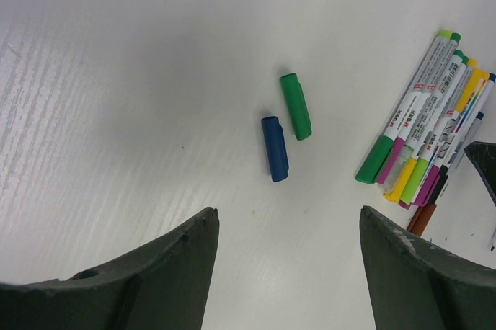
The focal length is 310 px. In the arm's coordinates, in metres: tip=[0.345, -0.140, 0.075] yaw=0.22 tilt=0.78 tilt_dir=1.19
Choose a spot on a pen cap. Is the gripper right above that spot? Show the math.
Pen cap: at (271, 127)
Going straight down, the gripper lands at: (242, 181)
Offset right in the picture: about 0.017 m
Offset up in the picture: about 0.034 m
Picture right, in the arm's axes = (cos(yaw), sin(yaw)) = (cos(0.22), sin(0.22)) = (0.976, 0.218)
Picture up, in the arm's axes = (-sin(yaw), cos(yaw)) = (-0.218, 0.976)
Move = offset right * picture right + offset up * picture up = 0.017 * (0.976, 0.218) + 0.034 * (-0.218, 0.976) = (0.009, 0.037) m
Target = tip + move = (0.345, -0.140) + (0.009, 0.037) = (0.354, -0.103) m
Length of the move = sqrt(0.009^2 + 0.037^2) = 0.038 m
Lined up (within 0.02 m)? 0.038 >= 0.02, so no
